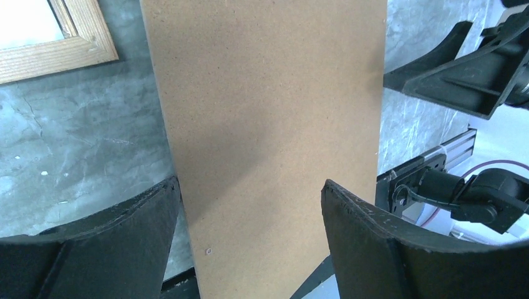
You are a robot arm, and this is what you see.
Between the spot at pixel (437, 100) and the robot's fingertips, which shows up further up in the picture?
The spot at pixel (437, 100)
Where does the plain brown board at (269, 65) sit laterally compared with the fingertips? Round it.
Right 0.01 meters
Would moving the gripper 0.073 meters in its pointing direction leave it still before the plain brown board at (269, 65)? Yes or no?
Yes
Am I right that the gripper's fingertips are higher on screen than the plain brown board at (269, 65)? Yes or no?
No
